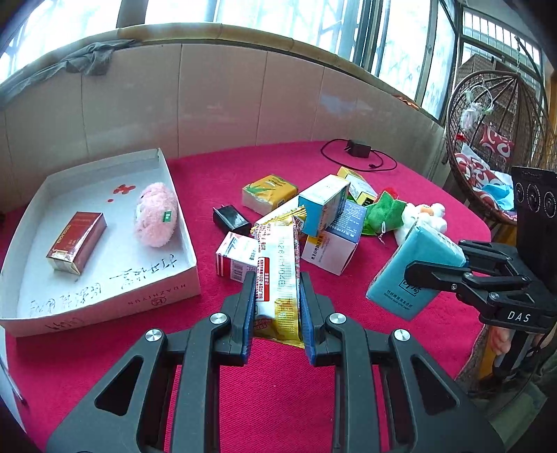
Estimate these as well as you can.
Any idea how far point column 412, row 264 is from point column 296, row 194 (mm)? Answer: 221 millimeters.
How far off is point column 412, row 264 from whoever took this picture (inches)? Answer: 5.0 inches.
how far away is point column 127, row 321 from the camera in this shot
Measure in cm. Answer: 14.3 centimeters.
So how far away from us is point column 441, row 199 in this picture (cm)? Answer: 46.8 centimeters.
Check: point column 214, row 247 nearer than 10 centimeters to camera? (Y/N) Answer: N.
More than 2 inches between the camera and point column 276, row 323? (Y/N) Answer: Y.
